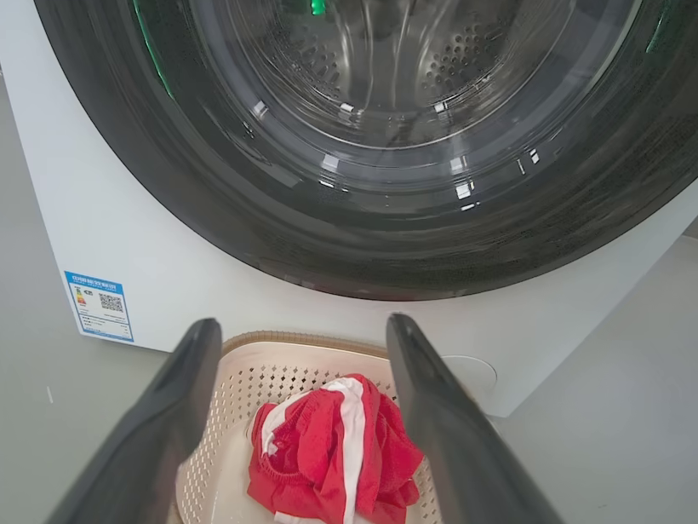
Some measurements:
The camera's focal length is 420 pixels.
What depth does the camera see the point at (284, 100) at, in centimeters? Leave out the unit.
35.5
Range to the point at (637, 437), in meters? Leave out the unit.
0.657
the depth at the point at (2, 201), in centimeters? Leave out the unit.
70.9
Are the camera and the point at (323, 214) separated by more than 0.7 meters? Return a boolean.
false
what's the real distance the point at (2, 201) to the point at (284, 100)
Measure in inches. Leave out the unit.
26.6
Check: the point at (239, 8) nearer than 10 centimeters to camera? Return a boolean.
false
